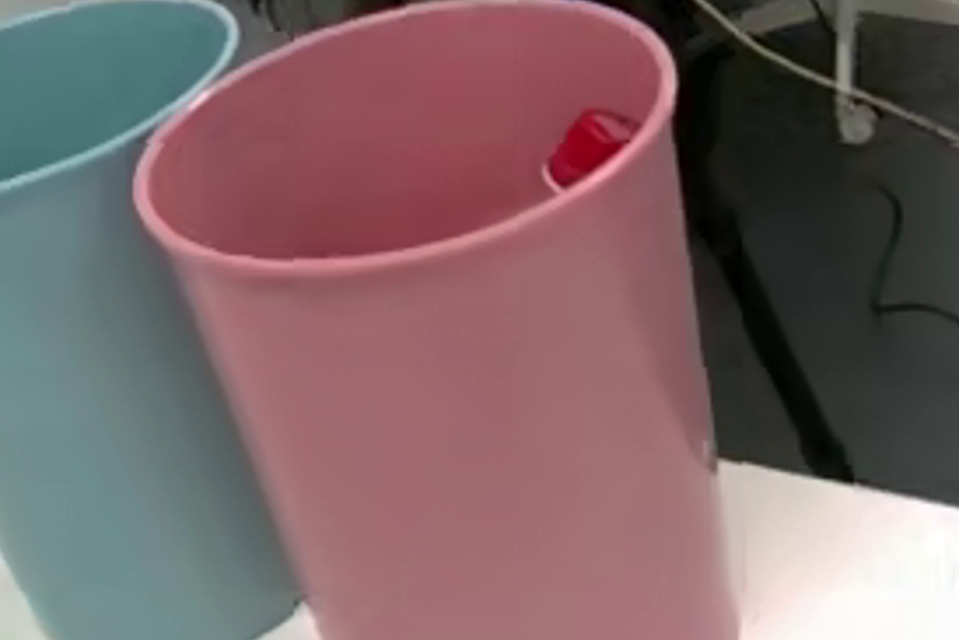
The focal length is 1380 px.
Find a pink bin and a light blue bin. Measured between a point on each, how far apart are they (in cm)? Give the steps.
Pink bin: at (467, 428), depth ~ 36.9 cm
Light blue bin: at (64, 333), depth ~ 45.9 cm
Gap across the image ~ 13.4 cm
Depth gap = 45.9 - 36.9 = 9.0 cm
Total distance = sqrt(gap across the image**2 + depth gap**2) = sqrt(13.4**2 + 9.0**2) = 16.1 cm
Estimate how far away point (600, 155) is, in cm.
41.4
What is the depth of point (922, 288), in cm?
197.9
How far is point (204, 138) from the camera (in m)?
0.455
